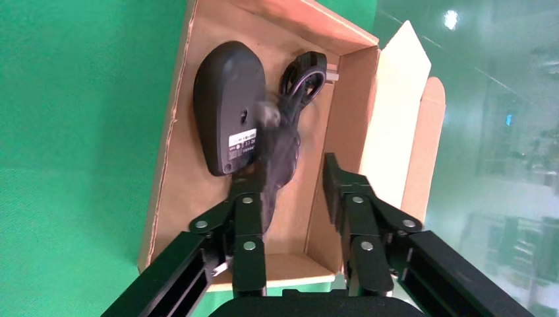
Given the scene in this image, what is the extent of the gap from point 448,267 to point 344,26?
0.768ft

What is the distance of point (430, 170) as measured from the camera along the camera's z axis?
17.63 inches

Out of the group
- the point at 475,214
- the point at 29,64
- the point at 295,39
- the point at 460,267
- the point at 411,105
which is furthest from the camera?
the point at 475,214

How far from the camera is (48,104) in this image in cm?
19.0

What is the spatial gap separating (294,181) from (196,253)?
8.42 inches

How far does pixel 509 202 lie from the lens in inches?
24.94

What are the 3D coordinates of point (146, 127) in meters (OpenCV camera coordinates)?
(-0.105, -0.027, 0.224)

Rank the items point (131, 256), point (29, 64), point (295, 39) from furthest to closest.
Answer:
1. point (295, 39)
2. point (131, 256)
3. point (29, 64)

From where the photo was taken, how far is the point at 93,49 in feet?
0.659

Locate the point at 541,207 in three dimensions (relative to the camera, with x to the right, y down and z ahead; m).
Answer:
(0.690, 0.122, 0.755)

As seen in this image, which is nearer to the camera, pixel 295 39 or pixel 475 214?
pixel 295 39

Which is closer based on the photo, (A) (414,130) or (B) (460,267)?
(B) (460,267)

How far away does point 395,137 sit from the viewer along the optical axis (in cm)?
38.6

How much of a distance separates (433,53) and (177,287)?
1.534ft

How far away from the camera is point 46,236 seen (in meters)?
0.195

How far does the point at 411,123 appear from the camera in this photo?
0.405 metres

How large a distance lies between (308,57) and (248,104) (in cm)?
8.1

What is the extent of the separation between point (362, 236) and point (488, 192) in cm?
61.3

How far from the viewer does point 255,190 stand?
0.125m

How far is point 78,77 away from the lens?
0.198 m

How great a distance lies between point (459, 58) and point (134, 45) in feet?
1.575

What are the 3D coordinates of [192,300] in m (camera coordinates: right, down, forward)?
(-0.029, 0.046, 0.095)

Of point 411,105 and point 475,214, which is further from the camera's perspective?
point 475,214
